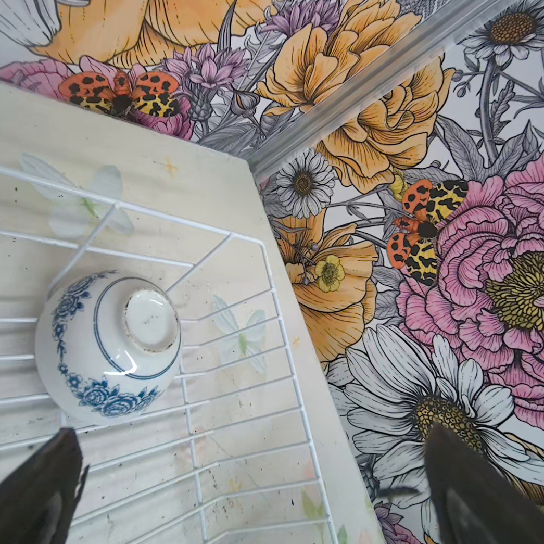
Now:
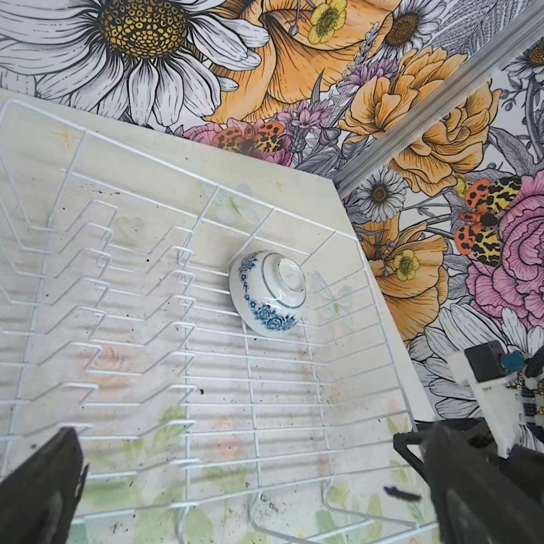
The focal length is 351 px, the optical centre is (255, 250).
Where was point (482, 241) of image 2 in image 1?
[418, 255]
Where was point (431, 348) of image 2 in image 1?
[352, 373]
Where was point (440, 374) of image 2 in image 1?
[359, 403]
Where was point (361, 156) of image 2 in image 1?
[284, 134]
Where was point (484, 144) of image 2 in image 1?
[429, 136]
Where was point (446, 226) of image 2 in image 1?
[379, 231]
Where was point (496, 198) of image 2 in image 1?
[438, 204]
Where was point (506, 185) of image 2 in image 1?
[450, 189]
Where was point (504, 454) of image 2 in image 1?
out of view
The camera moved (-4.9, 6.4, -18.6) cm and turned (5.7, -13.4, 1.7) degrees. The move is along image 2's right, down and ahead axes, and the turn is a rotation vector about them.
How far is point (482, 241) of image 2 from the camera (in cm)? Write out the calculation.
Same point in image 1: (418, 255)
Lens distortion: small
Without the rotation = (418, 255) rotated by (-5.7, 13.4, -1.7) degrees = (535, 287)
Disparity in x = 535 − 482 = 53 px
Pixels from centre = 535 − 255 = 280 px
Depth = (focal length × move right − pixels from centre × move ahead) / disparity = (351 × (-4.9) − 280 × (-18.6)) / 53 = (-1719.9 − (-5208)) / 53 = 3488.1 / 53 = 65.8 cm
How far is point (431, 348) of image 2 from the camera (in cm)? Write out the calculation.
Same point in image 1: (352, 373)
Lens distortion: small, but non-square pixels can throw off triangulation
Depth ≈ 72.9 cm
